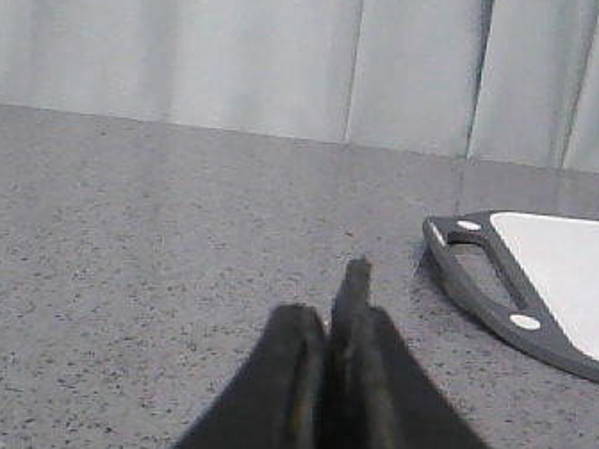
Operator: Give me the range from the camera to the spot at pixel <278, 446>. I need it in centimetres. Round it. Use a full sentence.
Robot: The camera sees the spot at pixel <278, 446> at a depth of 8cm.
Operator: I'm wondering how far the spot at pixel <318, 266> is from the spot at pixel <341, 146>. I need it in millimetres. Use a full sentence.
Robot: The spot at pixel <318, 266> lies at a distance from the spot at pixel <341, 146> of about 299mm.
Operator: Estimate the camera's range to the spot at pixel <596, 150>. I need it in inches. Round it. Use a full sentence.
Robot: Along the camera's viewing axis, the spot at pixel <596, 150> is 32in out.
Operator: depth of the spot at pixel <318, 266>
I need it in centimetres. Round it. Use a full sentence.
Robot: The spot at pixel <318, 266> appears at a camera distance of 50cm.
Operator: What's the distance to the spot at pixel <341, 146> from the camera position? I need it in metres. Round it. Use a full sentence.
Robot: The spot at pixel <341, 146> has a depth from the camera of 0.78m.
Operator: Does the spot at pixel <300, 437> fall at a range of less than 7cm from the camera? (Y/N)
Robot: N
